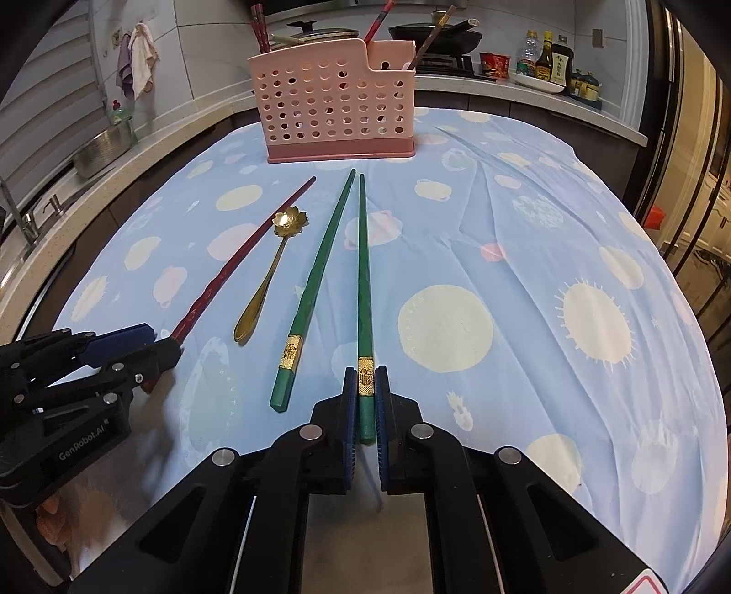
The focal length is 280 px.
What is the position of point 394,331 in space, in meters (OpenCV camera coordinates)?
(0.014, 0.012, 0.146)

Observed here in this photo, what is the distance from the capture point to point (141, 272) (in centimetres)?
19.9

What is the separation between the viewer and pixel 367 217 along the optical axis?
21.1cm

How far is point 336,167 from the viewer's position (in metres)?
0.28

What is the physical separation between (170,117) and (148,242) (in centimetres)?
81.0

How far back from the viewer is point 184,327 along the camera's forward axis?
0.15 meters

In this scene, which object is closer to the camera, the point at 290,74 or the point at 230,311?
the point at 230,311

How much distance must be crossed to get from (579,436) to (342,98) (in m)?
0.34

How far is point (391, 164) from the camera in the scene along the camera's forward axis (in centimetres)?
27.6

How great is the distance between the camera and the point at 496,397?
118mm

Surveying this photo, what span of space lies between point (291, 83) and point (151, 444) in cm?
34.1

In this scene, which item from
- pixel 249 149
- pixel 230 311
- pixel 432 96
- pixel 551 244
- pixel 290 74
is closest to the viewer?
pixel 230 311

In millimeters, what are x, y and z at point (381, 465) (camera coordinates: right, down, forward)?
(4, 45, 71)

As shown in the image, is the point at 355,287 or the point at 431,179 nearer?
the point at 355,287

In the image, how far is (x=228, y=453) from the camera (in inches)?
2.58

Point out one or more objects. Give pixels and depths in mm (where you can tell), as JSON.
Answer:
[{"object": "steel pot", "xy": [103, 146]}, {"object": "gold flower-bowled spoon", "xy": [270, 279], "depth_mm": 176}, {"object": "tablecloth", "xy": [526, 229], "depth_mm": 195}, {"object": "green chopstick", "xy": [364, 274], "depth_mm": 169}]

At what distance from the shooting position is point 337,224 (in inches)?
8.11

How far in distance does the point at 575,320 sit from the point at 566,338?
0.02 meters
